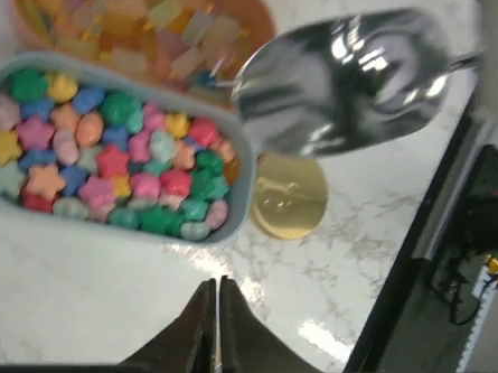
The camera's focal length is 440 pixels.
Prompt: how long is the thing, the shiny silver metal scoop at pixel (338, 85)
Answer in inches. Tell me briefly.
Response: 4.4 inches.

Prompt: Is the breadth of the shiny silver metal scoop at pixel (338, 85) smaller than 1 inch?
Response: no

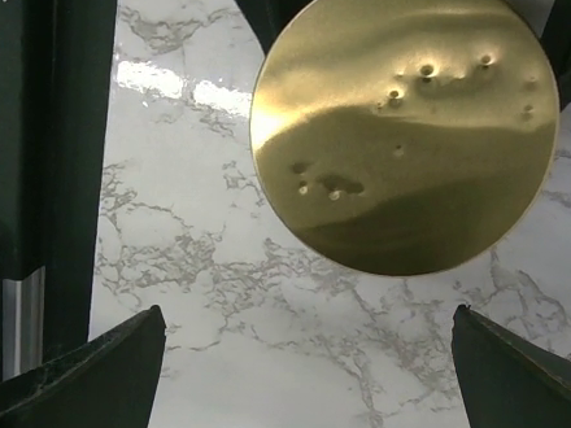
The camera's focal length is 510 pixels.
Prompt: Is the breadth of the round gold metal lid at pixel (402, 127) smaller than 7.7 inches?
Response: yes

